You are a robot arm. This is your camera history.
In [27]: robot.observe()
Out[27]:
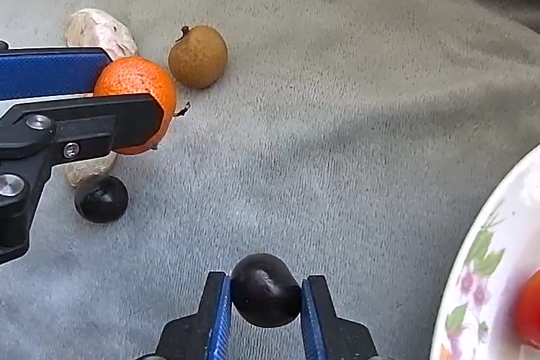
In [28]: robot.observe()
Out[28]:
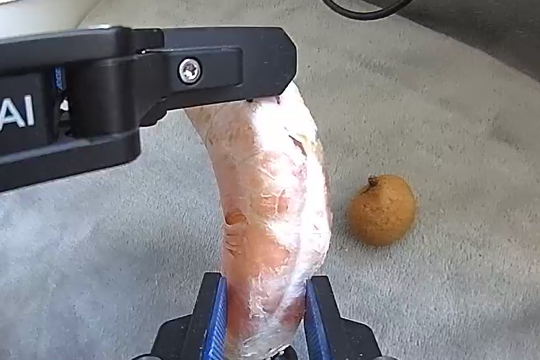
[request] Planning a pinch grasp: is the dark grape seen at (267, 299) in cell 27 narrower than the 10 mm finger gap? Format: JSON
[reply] {"answer": false}
